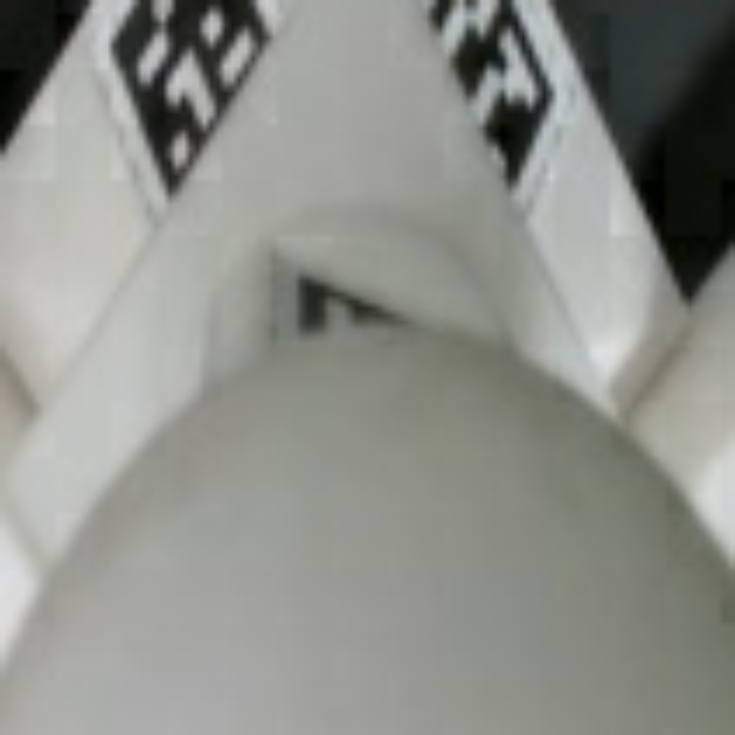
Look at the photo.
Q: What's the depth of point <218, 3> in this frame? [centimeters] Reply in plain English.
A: The estimated depth of point <218, 3> from the camera is 16.1 centimeters.
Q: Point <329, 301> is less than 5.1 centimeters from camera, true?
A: no
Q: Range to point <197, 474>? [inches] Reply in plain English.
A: The distance from the camera to point <197, 474> is 2.4 inches.
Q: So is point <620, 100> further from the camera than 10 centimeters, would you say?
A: yes
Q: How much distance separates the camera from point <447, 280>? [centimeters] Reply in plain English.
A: Relative to the camera, point <447, 280> sits at a depth of 12.0 centimeters.
